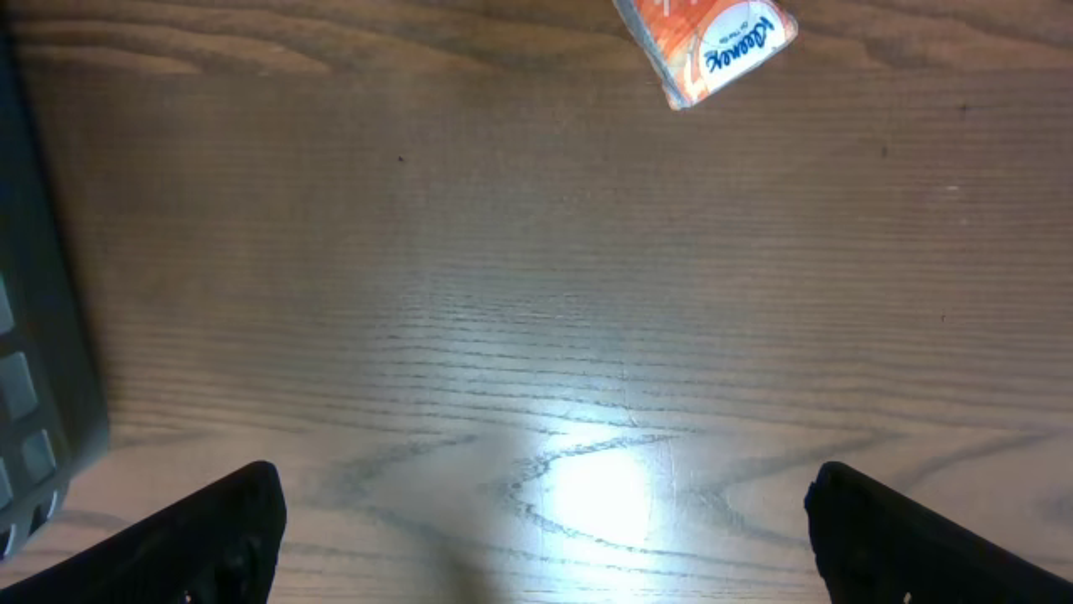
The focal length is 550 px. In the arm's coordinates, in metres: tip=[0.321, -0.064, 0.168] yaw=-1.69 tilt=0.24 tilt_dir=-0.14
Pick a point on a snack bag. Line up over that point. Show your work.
Snack bag: pixel (706, 39)
Going straight down, the gripper lands at: (536, 293)
Gap right in the image ≈ 0.064 m
Gap up in the image ≈ 0.108 m
Image right, in the arm's axes = (cos(yaw), sin(yaw)) = (cos(-1.69), sin(-1.69)) = (-0.119, -0.993)
Image up, in the arm's axes = (-sin(yaw), cos(yaw)) = (0.993, -0.119)
Move = gap right × image right + gap up × image up = 0.064 × (-0.119, -0.993) + 0.108 × (0.993, -0.119) = (0.100, -0.076) m
New position = tip + move = (0.321, -0.064) + (0.100, -0.076) = (0.421, -0.140) m
Length of the move = √(0.100² + (-0.076)²) = 0.126 m
Lined up before moving (within 0.02 m)? 0.126 ≥ 0.02, so no
